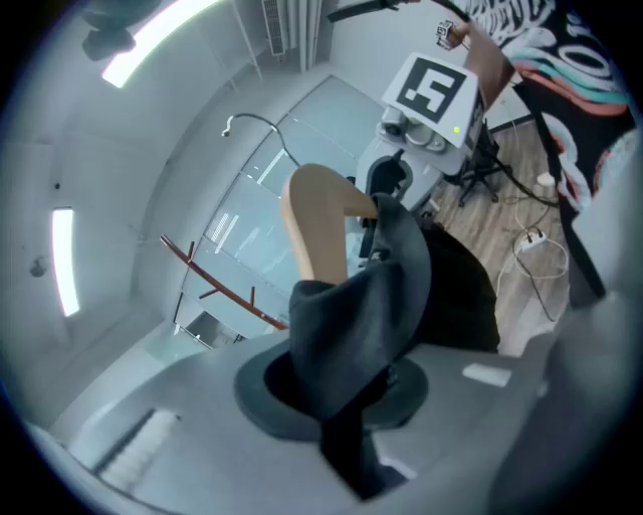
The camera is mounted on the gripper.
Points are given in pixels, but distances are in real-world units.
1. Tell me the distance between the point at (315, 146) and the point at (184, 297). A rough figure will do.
Around 3.3 metres, point to point.
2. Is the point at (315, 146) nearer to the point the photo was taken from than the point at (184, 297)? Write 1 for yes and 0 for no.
1
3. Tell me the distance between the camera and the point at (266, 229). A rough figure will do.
I'd estimate 2.0 metres.
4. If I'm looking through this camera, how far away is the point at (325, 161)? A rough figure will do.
1.9 metres or so.
